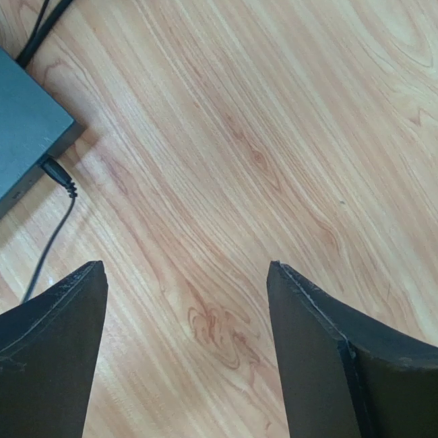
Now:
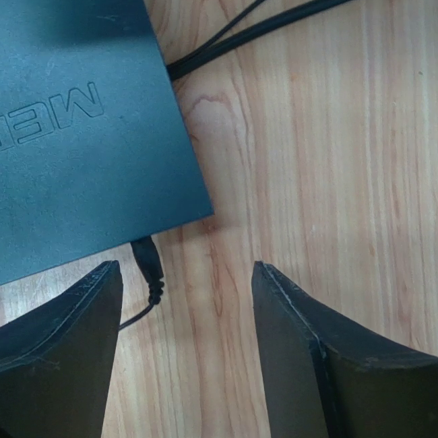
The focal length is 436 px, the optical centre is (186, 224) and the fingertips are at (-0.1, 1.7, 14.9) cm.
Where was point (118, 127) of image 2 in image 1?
out of view
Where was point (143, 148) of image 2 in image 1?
[17, 105]
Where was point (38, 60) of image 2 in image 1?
out of view
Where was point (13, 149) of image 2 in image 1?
out of view
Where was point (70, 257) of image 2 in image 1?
[6, 189]
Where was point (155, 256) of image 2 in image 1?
[61, 169]
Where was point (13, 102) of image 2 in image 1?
out of view
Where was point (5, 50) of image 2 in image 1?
out of view
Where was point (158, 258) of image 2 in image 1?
[63, 168]
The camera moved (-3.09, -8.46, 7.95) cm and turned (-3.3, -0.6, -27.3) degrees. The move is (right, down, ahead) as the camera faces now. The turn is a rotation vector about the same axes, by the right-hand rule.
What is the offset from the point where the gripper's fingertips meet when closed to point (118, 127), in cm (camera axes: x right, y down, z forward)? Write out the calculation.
In image 1: out of view, so can't triangulate
Depth by eye ≈ 14.6 cm
Right of the camera = (x - centre x) × depth / focal length = (118 - 186) × 14.6 / 436 = -2.3 cm
Down from the camera = (y - centre y) × depth / focal length = (127 - 224) × 14.6 / 436 = -3.2 cm
From the fingertips = (right, down, depth) - fingertips = (-2.3, -3.2, 14.6) - (-0.1, 1.7, 14.9) = (-2.2, -4.9, -0.3) cm
If I closed now, would that point be between the fingertips? no
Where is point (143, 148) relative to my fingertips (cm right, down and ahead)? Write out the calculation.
In image 1: (17, 105)
Lens distortion: small
Without the rotation = (17, 105) rotated by (3.3, 0.6, 27.3) degrees = (99, 14)
Disparity in y = 14 - 148 = -134 px
Pixels from centre = 14 - 224 = -210 px
Depth = (focal length × move down - pixels from centre × move ahead) / disparity = (436 × (-8.46) - (-210) × 7.95) / (-134) = (-3688.56 - (-1669.5)) / (-134) = -2019.06 / (-134) = 15.1 cm
Right of the camera = (x - centre x) × depth / focal length = (143 - 186) × 15.1 / 436 = -1.5 cm
Down from the camera = (y - centre y) × depth / focal length = (148 - 224) × 15.1 / 436 = -2.6 cm
From the fingertips = (right, down, depth) - fingertips = (-1.5, -2.6, 15.1) - (-0.1, 1.7, 14.9) = (-1.4, -4.3, 0.2) cm
If I closed now, would that point be between the fingertips? no
